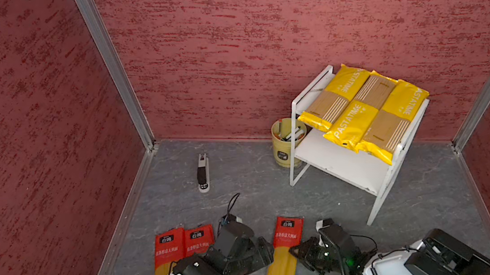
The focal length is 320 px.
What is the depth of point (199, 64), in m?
1.011
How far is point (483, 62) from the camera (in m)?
1.011
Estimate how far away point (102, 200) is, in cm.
96.5
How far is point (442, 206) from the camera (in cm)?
105.6
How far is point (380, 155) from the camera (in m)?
0.719
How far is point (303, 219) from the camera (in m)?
0.992
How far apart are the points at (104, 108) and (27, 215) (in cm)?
40.1
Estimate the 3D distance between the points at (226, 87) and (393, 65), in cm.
54.1
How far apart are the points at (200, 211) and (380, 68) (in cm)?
73.1
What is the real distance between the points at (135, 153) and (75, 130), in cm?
34.1
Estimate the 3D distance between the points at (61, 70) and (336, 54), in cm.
73.2
